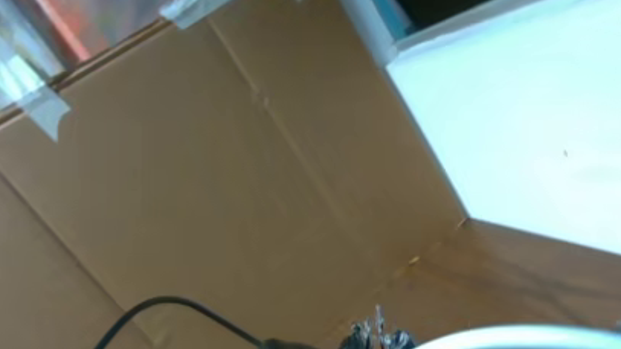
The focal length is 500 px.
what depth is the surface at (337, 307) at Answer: Around 923 millimeters.
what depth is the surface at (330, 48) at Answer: Around 886 millimeters.
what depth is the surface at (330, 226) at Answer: Around 907 millimeters.
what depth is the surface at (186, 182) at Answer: Around 839 millimeters.
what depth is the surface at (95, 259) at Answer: Around 813 millimeters.
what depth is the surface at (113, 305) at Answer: Around 824 millimeters.
